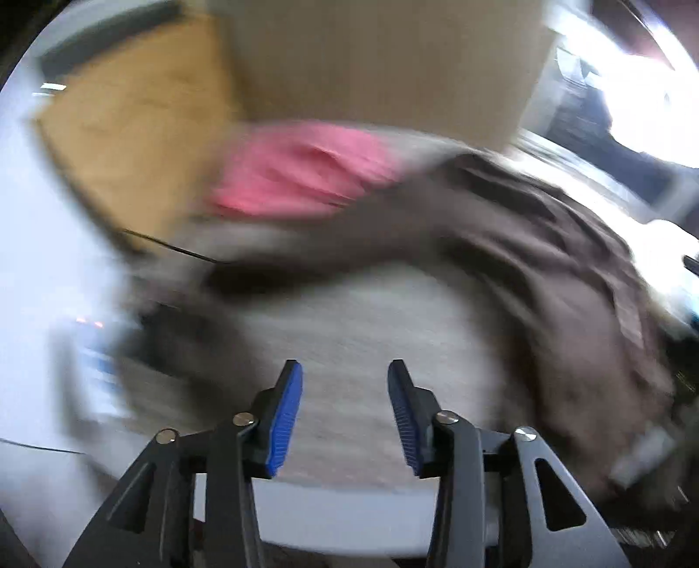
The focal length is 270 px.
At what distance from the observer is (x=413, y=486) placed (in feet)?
0.569

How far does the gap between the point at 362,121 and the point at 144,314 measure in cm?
47.3

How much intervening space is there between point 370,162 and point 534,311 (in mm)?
274

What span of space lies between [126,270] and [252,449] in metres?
0.310

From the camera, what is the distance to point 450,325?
0.245 m

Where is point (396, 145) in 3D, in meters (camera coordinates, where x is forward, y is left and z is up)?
(0.369, -0.075, 0.232)

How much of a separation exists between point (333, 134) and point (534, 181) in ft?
1.129

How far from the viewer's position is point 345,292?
0.836ft

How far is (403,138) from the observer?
1.251 feet

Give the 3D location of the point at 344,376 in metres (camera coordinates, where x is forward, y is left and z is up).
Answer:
(0.220, 0.003, -0.070)

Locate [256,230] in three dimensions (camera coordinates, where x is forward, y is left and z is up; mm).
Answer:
(281, 102, 70)

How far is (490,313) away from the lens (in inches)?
9.85

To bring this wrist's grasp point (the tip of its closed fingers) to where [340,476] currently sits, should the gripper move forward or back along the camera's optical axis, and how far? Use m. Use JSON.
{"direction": "forward", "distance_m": 0.048}

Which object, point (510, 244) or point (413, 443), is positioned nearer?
point (413, 443)

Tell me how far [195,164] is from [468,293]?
41.3 cm

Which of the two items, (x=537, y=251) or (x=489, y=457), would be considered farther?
(x=537, y=251)

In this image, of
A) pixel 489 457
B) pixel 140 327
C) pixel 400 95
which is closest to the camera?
pixel 489 457

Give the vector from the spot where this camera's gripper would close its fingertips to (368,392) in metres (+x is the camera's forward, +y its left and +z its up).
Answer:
(0.083, -0.017, -0.048)

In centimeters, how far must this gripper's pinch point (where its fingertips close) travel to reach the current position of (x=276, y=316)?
12.8

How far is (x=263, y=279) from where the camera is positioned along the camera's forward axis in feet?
0.834

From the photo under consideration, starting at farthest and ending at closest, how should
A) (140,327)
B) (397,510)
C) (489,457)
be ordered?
1. (140,327)
2. (397,510)
3. (489,457)

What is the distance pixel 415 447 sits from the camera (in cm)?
7.0

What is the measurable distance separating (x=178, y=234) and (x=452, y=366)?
0.335 m

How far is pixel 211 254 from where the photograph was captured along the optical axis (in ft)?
0.870

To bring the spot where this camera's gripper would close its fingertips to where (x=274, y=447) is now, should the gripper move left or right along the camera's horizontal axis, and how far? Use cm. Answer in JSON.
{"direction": "left", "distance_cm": 2.2}

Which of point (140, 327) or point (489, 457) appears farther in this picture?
point (140, 327)

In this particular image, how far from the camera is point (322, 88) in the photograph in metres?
0.391
